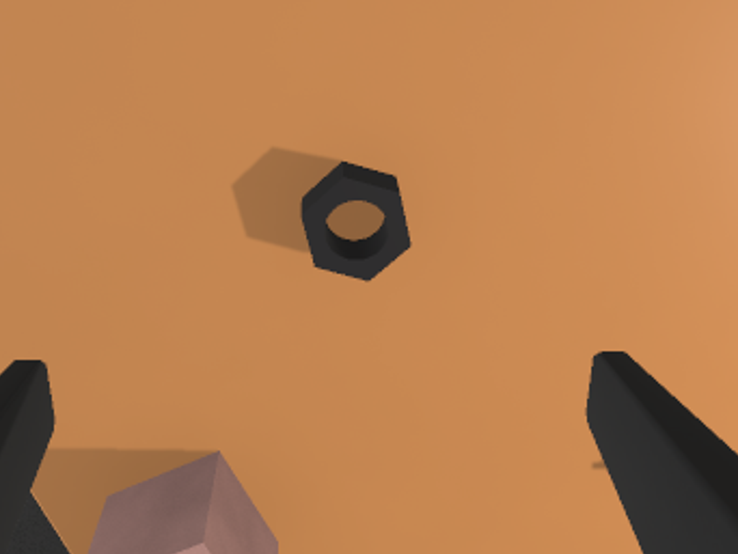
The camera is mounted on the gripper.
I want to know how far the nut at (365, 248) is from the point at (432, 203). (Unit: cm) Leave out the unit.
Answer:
2.7
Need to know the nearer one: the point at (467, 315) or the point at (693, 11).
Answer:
point at (693, 11)
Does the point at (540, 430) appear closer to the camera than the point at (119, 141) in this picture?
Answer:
no
